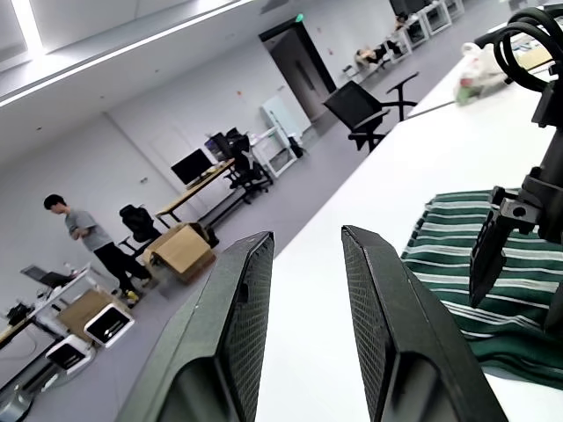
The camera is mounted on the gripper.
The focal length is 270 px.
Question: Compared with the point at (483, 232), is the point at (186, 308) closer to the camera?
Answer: yes

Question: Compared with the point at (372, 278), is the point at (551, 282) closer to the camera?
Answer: no

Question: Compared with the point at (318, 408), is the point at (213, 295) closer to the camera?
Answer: yes

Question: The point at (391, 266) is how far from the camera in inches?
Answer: 2.7 in

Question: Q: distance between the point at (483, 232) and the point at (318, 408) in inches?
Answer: 9.4 in

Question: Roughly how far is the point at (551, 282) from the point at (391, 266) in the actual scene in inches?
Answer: 11.6 in

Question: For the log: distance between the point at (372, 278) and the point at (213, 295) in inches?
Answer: 1.5 in

